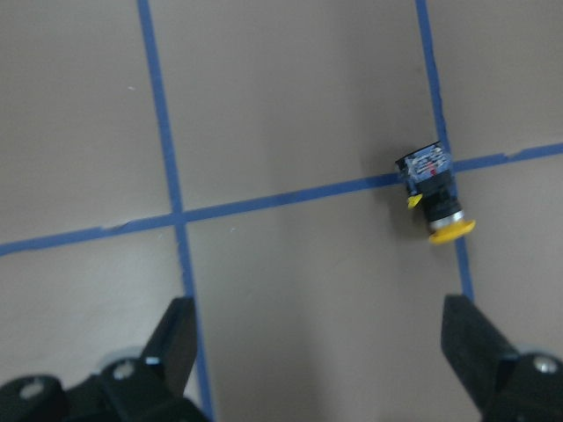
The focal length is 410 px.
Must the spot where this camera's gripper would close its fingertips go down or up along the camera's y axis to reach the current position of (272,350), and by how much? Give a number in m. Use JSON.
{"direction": "down", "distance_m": 0.082}

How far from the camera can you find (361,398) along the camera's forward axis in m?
0.356

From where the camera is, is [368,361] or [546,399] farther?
[368,361]

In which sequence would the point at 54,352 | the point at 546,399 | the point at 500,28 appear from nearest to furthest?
the point at 546,399, the point at 54,352, the point at 500,28

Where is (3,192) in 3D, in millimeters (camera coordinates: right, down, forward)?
(-236, -14, 338)

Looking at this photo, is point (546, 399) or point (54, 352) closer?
point (546, 399)

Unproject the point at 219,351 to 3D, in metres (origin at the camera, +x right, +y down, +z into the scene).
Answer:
(-0.059, 0.120, 0.348)

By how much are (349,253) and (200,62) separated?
0.208 m

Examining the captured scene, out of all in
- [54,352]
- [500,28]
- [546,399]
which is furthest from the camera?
[500,28]

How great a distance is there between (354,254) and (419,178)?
0.278 feet

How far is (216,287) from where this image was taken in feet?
1.146

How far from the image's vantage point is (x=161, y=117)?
1.143ft

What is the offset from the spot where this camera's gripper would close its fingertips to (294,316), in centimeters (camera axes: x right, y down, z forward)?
(-0.7, 5.3, 19.5)

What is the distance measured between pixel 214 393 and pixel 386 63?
0.322m

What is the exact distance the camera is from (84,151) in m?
0.343

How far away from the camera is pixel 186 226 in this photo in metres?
0.348

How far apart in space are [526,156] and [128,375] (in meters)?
0.384

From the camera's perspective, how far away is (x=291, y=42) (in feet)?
1.172

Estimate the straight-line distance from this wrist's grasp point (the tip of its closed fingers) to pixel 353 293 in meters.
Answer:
0.207

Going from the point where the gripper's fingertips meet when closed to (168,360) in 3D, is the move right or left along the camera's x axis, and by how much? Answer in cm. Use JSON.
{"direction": "left", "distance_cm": 4.5}

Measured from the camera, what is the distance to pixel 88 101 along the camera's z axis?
34.4 centimetres

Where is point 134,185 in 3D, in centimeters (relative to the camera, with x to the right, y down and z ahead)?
(-13.0, -2.0, 34.6)

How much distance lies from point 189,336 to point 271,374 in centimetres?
23.6

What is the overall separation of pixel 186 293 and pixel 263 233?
0.270ft

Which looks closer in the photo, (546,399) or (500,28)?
(546,399)

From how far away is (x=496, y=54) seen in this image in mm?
371

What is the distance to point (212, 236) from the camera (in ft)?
1.148
